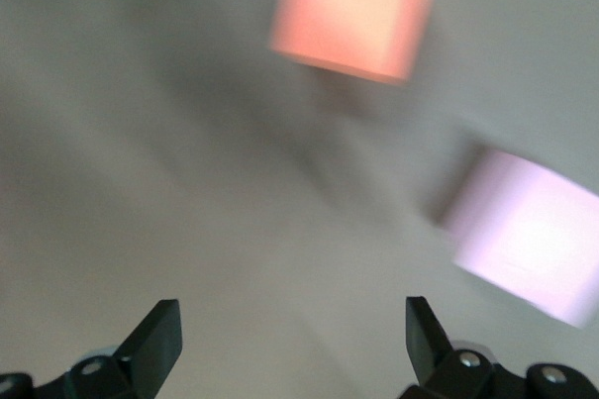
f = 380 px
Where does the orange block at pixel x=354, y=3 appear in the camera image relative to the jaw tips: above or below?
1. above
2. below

1.

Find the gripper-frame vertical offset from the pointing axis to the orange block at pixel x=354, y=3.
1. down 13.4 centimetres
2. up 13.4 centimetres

2.

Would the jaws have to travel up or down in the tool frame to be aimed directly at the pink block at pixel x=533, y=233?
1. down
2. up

2.

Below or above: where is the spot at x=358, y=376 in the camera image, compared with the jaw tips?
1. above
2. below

2.

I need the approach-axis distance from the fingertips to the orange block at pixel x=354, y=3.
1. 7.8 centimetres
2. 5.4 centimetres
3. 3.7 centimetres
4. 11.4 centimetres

3.

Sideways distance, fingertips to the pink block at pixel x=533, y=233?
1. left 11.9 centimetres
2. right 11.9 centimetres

2.

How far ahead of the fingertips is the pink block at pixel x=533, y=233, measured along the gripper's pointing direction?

3.0 centimetres

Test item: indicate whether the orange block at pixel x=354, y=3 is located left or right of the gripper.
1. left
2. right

2.

